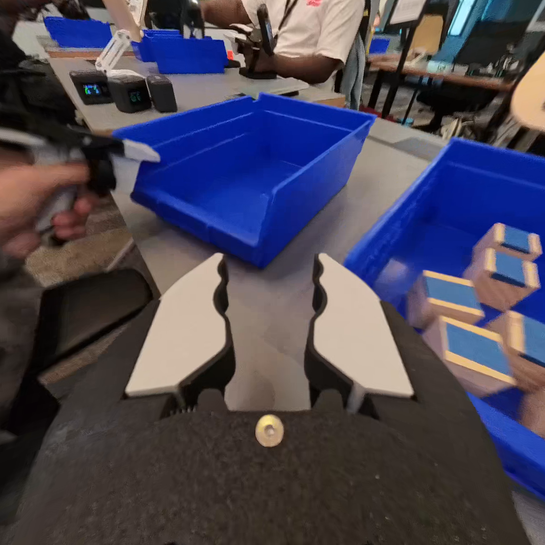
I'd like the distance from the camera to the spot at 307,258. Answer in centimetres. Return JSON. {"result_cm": 27.5}
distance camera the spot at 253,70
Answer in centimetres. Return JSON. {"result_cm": 91.9}
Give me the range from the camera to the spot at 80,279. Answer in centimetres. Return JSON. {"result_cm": 25.1}
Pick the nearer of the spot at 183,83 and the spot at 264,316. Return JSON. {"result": "spot at 264,316"}
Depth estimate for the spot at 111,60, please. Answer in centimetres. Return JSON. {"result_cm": 77.8}
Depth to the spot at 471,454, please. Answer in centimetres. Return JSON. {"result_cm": 4.9}
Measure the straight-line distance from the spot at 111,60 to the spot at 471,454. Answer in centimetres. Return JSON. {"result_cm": 120.7}
